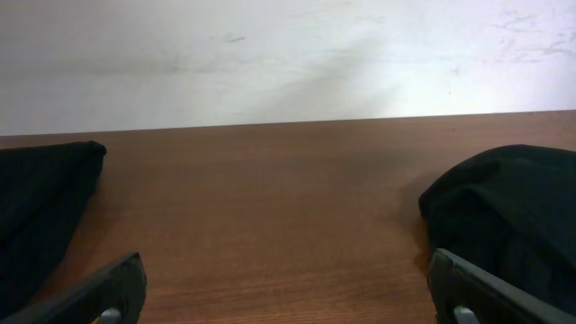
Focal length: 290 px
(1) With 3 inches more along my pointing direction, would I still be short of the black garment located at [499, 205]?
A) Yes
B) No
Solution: A)
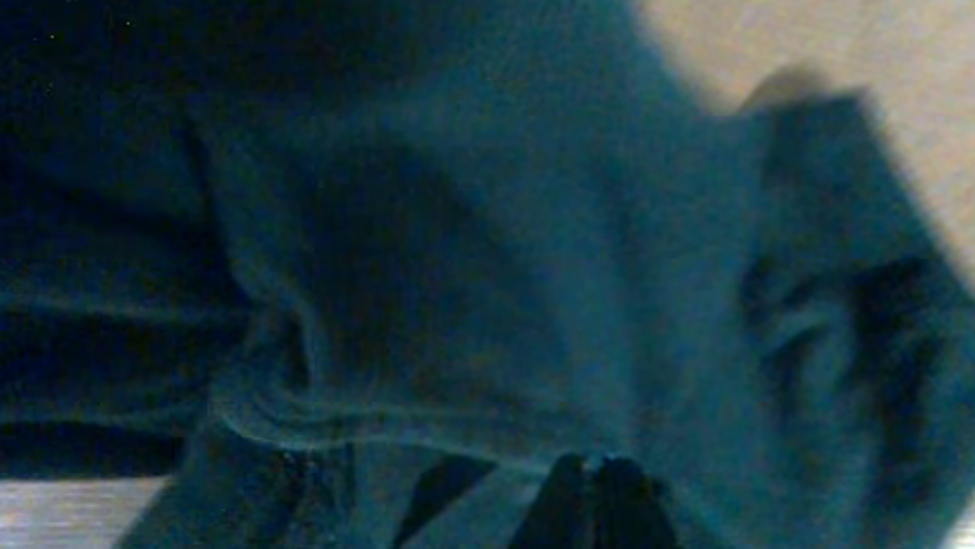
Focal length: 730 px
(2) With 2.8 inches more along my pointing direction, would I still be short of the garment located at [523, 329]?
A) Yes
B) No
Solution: A)
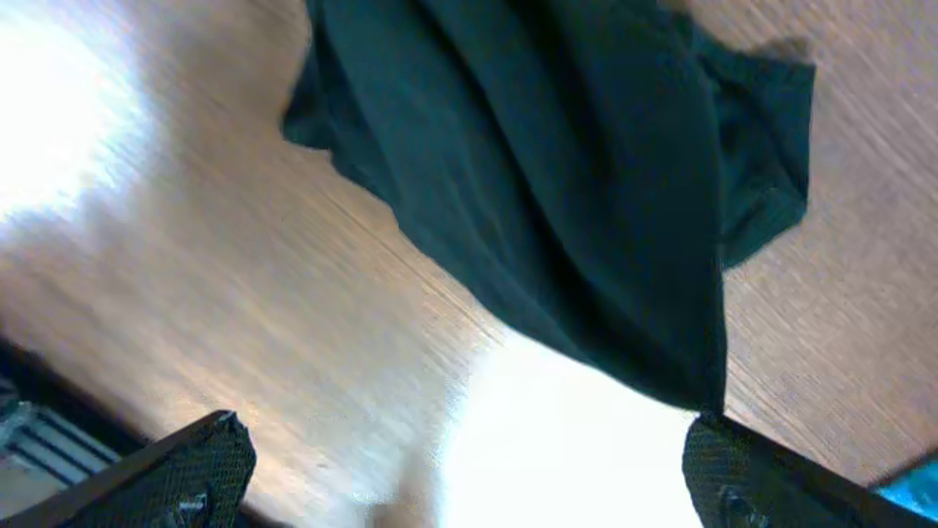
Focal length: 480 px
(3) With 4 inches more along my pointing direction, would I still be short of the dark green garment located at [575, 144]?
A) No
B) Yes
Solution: B)
